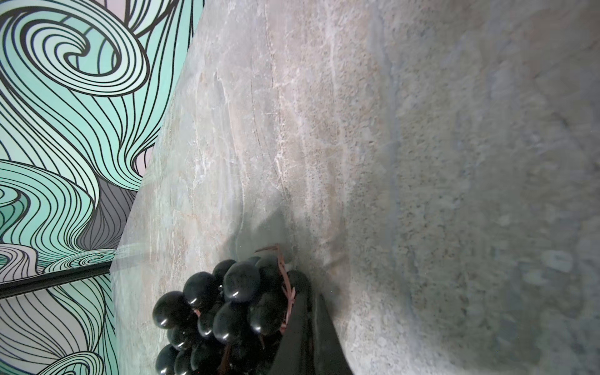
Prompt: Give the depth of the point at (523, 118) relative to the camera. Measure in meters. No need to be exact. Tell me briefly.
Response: From where the picture was taken, the point at (523, 118) is about 0.07 m away.

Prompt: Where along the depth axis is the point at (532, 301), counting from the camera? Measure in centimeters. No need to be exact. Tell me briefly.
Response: From where the picture was taken, the point at (532, 301) is about 7 cm away.

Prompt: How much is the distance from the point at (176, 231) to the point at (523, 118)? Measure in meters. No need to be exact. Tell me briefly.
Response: The point at (523, 118) lies at a distance from the point at (176, 231) of about 0.32 m.

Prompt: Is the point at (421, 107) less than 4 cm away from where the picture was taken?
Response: no

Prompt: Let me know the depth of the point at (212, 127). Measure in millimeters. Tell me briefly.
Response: The point at (212, 127) sits 203 mm from the camera.

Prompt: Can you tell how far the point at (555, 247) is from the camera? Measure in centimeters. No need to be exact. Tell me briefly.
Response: Measured from the camera, the point at (555, 247) is 6 cm away.

